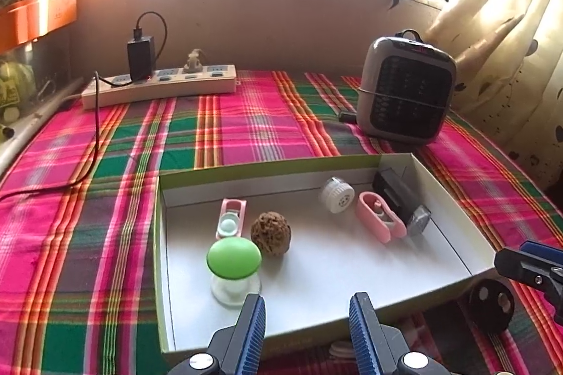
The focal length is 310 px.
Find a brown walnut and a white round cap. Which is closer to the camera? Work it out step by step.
Brown walnut: pixel (272, 233), depth ≈ 20.8 cm
White round cap: pixel (337, 194), depth ≈ 24.7 cm
Depths: 20.8 < 24.7
Answer: brown walnut
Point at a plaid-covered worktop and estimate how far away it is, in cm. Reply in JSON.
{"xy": [57, 284], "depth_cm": 17.4}
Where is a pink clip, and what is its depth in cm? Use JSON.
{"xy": [231, 218], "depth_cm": 21.5}
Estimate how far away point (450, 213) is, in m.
0.26
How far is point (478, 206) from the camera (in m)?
0.32
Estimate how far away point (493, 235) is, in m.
0.28
